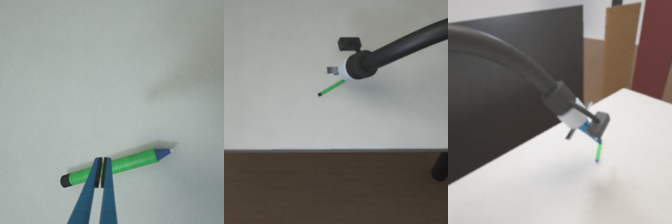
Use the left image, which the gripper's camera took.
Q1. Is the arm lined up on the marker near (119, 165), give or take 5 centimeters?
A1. Yes.

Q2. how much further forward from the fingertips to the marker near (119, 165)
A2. 0.03 meters.

